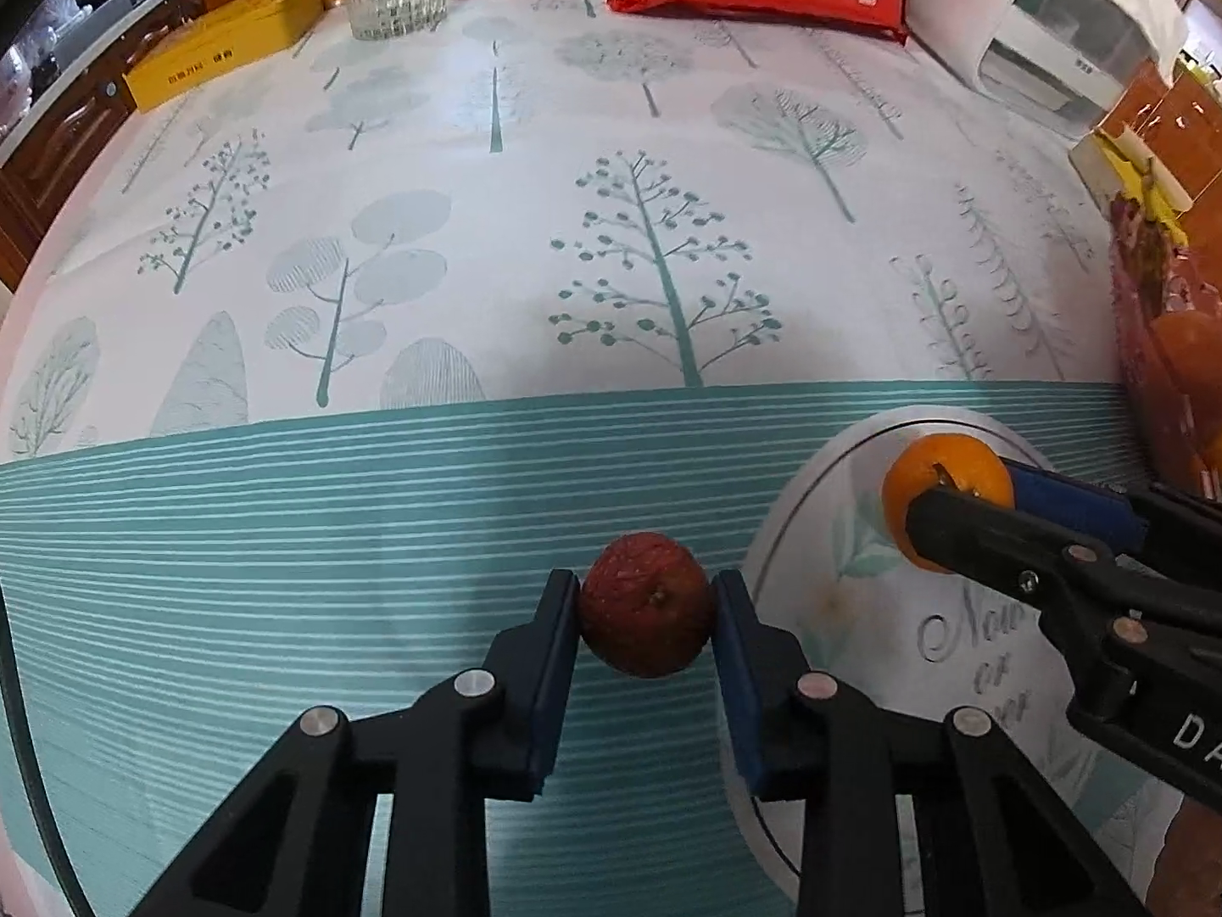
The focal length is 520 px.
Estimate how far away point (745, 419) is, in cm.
16.9
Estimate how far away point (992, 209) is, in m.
0.250
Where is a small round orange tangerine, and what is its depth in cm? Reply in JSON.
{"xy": [957, 460], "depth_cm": 11.6}
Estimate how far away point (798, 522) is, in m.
0.159
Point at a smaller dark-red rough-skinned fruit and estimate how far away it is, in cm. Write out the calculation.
Location: (646, 606)
Edges: (612, 666), (683, 547)
Apparent size = √((683 - 612)² + (666 - 547)²) = 139 px
Real size ≈ 3.0 cm
Depth = focal length × real size / apparent size = 520 × 3.0 / 139 = 11.2 cm
